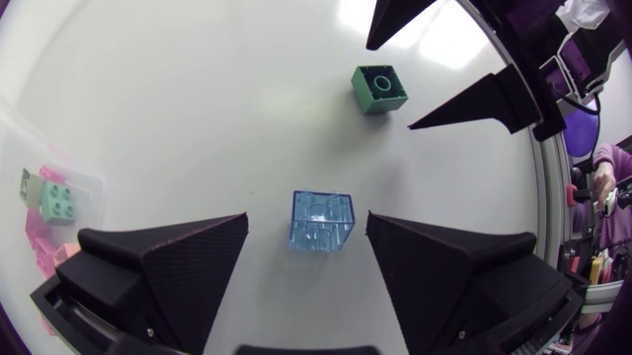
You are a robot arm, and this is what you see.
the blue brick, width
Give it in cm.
My estimate is 3.2 cm.
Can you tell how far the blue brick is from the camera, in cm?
Roughly 11.2 cm from the viewpoint.
